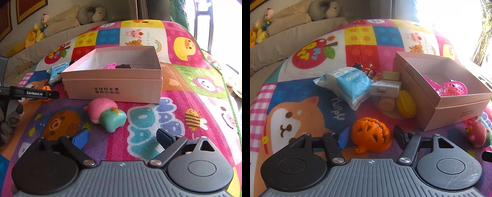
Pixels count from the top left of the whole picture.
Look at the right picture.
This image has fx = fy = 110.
How far should the jaws open to grab the orange pumpkin toy @ <371, 135>? In centimetres, please.
4.9

At what distance from the camera does the orange pumpkin toy @ <371, 135> appear? In centimetres, please.
12.2

